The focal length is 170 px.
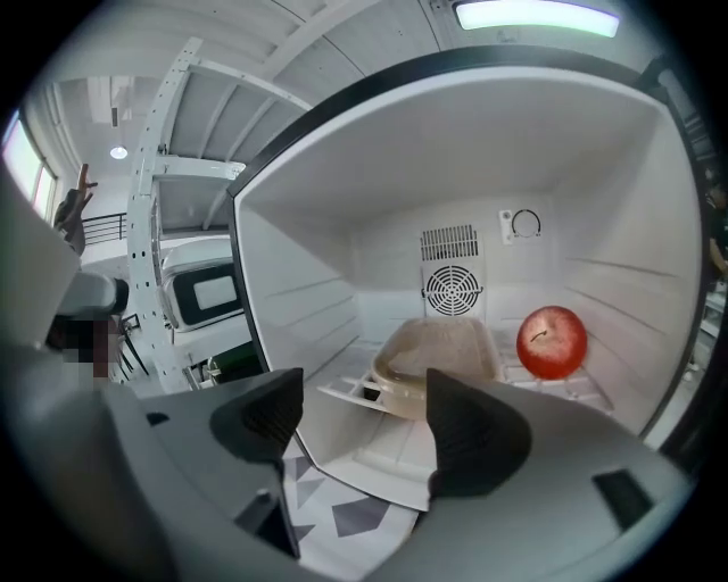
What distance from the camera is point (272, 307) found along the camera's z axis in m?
0.182

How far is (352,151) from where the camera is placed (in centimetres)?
10.5

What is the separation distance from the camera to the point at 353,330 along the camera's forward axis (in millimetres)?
319

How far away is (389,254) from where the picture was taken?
29.3 centimetres

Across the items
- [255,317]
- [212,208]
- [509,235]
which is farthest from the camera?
[212,208]

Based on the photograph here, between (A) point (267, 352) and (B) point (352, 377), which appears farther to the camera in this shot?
(B) point (352, 377)

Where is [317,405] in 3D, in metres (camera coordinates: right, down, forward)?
(-0.069, 0.178, 0.226)

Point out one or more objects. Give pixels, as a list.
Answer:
- clear lidded container [438, 354]
- red apple [552, 342]

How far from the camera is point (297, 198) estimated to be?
0.539 feet

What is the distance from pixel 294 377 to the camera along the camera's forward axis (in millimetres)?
73

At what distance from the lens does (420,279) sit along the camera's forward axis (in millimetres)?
278

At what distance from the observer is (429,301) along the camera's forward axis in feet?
0.898

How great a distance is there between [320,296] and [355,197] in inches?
5.70

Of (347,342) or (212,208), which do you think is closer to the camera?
(347,342)

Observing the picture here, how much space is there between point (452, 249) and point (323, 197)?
19.9 cm

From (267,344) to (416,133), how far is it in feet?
0.774

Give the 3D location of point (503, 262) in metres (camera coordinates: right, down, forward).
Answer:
(0.206, -0.038, 0.212)

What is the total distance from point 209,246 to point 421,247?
58.3 cm
